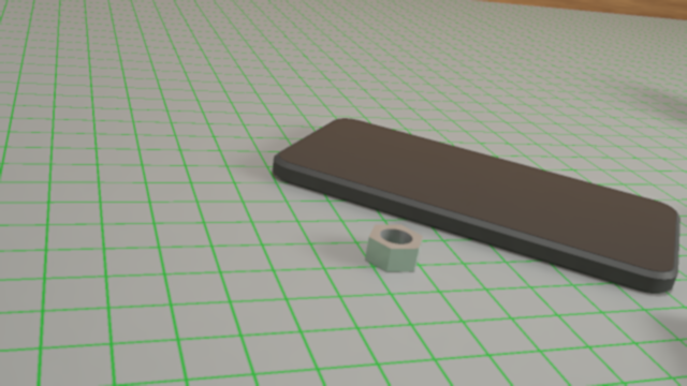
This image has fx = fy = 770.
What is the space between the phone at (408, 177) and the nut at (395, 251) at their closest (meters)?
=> ~0.02 m.
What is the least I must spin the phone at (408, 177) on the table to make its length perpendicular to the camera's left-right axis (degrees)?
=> ~70°.
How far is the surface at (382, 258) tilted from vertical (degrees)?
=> ~0°.
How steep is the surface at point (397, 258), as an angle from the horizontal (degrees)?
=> ~90°.
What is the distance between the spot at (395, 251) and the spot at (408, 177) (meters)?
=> ~0.06 m.
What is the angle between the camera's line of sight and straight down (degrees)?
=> ~67°.
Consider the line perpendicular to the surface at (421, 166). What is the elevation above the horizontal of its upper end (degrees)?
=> ~90°.
